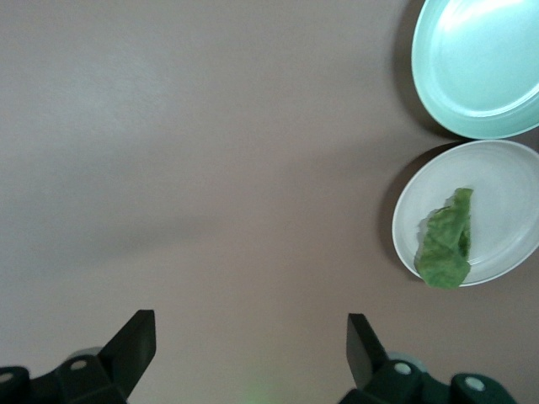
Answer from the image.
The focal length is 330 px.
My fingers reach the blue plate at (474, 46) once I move 0.226 meters right, 0.215 meters up and 0.200 meters forward.
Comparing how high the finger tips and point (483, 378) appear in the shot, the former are higher.
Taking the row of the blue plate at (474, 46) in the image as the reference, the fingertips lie below it.
